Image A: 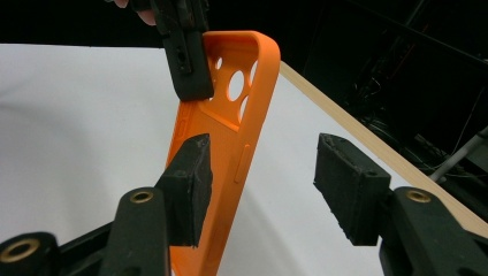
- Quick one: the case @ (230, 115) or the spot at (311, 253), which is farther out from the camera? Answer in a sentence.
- The spot at (311, 253) is further away.
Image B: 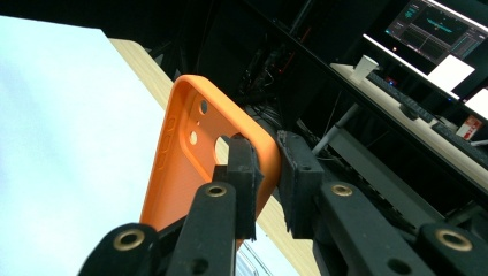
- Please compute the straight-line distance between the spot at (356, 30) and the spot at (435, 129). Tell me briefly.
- Around 0.659m, point to point.
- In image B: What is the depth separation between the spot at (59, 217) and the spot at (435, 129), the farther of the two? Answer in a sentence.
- The spot at (435, 129) is 0.780m farther back.
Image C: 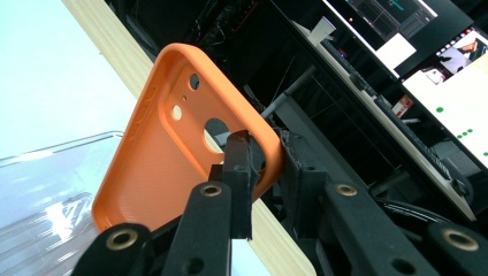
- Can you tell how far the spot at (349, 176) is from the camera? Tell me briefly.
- 1.439m, roughly.
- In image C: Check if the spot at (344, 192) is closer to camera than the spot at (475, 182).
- Yes.
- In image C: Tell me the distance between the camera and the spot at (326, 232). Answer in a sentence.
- The camera is 0.070m from the spot at (326, 232).
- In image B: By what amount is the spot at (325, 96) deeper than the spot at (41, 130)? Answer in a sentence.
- I'd say 1.355m.
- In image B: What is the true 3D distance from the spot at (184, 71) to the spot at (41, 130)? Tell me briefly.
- Roughly 1.368m in a straight line.
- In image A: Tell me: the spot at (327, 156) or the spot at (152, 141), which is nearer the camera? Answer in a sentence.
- The spot at (327, 156) is the nearer one.
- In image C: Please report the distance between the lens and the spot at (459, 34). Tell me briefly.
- Around 1.070m.
